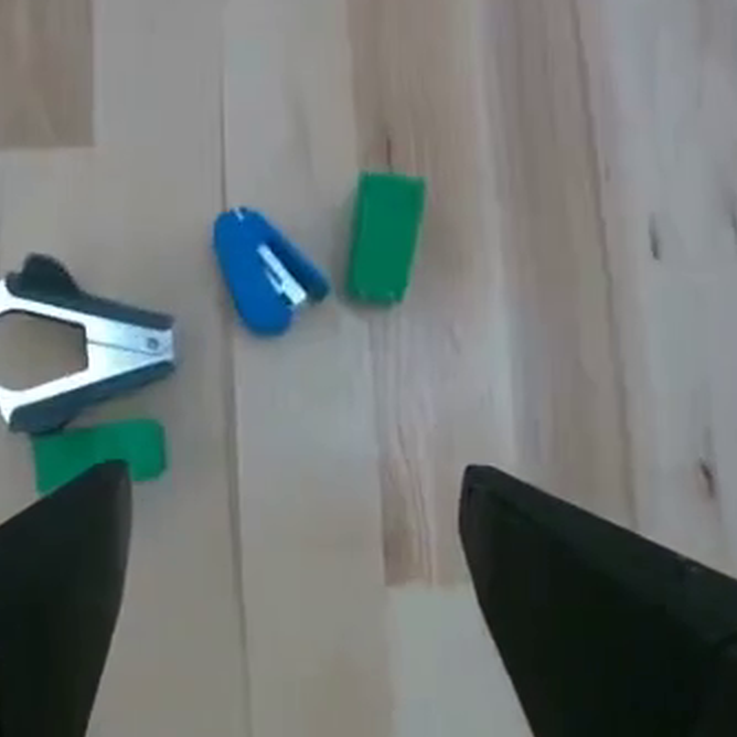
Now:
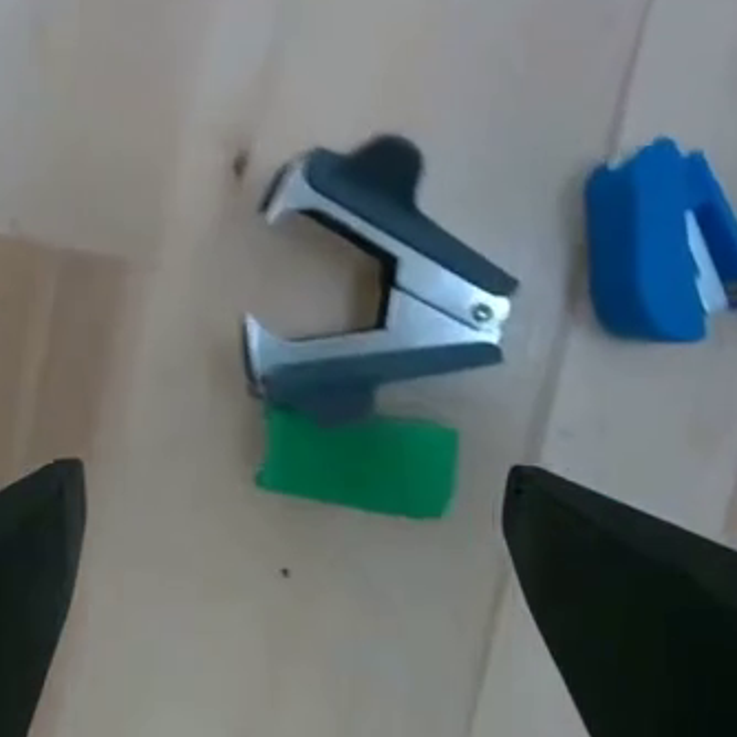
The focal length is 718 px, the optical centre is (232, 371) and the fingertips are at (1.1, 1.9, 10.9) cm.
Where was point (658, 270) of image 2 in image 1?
[247, 288]
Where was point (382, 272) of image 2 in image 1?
[82, 334]
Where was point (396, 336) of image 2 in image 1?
[96, 371]
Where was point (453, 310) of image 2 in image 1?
[132, 346]
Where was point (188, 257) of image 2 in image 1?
out of view
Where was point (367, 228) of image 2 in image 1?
[58, 311]
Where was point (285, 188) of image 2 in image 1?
out of view
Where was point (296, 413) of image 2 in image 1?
[49, 435]
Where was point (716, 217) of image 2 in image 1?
[279, 246]
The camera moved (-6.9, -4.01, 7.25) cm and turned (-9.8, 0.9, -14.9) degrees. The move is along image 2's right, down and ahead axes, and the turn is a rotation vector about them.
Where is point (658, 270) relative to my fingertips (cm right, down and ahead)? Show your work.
In image 1: (247, 288)
Lens distortion: small
Corrected for the turn = (247, 288) rotated by (9.8, -0.9, 14.9) degrees = (274, 167)
Parallax in x = 274 - 658 = -384 px
Pixels from centre = 274 - 232 = 42 px
Depth = (focal length * move right - pixels from centre * move ahead) / parallax = (718 * (-6.9) - 42 * 7.25) / (-384) = (-4954.2 - 304.5) / (-384) = -5258.7 / (-384) = 13.7 cm
Right of the camera = (x - centre x) * depth / focal length = (658 - 232) * 13.7 / 718 = 8.1 cm
Down from the camera = (y - centre y) * depth / focal length = (270 - 371) * 13.7 / 718 = -1.9 cm
Offset = (right, down, depth) - fingertips = (8.1, -1.9, 13.7) - (1.1, 1.9, 10.9) = (7.0, -3.8, 2.8) cm
Between the fingers? no
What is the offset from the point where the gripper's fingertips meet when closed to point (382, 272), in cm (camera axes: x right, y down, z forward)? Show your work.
In image 1: (82, 334)
Lens distortion: small
Corrected for the turn = (82, 334) rotated by (9.8, -0.9, 14.9) degrees = (97, 169)
Parallax in x = 97 - 382 = -285 px
Pixels from centre = 97 - 232 = -135 px
Depth = (focal length * move right - pixels from centre * move ahead) / parallax = (718 * (-6.9) - (-135) * 7.25) / (-285) = (-4954.2 - (-978.75)) / (-285) = -3975.45 / (-285) = 13.9 cm
Right of the camera = (x - centre x) * depth / focal length = (382 - 232) * 13.9 / 718 = 2.9 cm
Down from the camera = (y - centre y) * depth / focal length = (272 - 371) * 13.9 / 718 = -1.9 cm
Offset = (right, down, depth) - fingertips = (2.9, -1.9, 13.9) - (1.1, 1.9, 10.9) = (1.8, -3.8, 3.0) cm
Between the fingers? no
